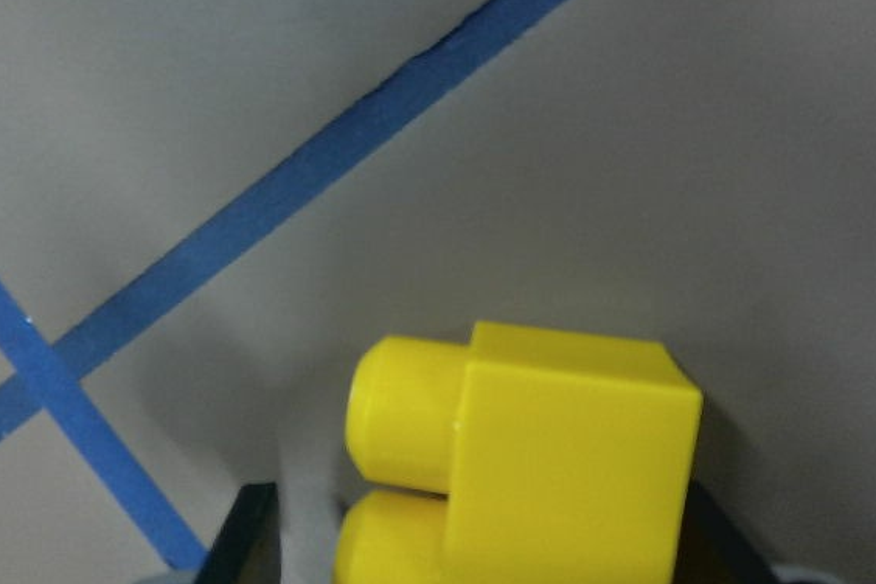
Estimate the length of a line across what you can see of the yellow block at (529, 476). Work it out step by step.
Physical size ~ 5.4 cm
Edge pixels: (354, 463), (687, 488)
Size in pixels = sqrt((687 - 354)**2 + (488 - 463)**2) = 334 px
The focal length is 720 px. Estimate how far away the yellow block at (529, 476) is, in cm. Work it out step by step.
Depth = focal length * physical size / size in pixels = 720 * 5.4 / 334 = 11.6 cm
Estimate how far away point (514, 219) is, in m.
0.14
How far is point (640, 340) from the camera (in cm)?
13.8
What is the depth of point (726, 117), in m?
0.13
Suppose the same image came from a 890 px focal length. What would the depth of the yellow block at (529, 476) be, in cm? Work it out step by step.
Depth = focal length * physical size / size in pixels = 890 * 5.4 / 334 = 14.4 cm
